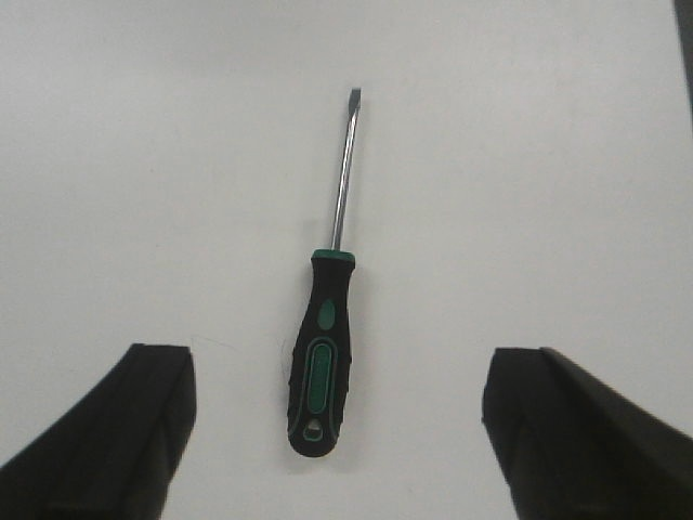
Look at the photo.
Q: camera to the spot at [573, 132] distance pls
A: 33.1 centimetres
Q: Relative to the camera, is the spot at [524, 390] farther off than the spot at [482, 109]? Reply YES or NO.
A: NO
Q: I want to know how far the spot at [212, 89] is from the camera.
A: 33.9 centimetres
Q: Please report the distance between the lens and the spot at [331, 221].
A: 32.4 centimetres
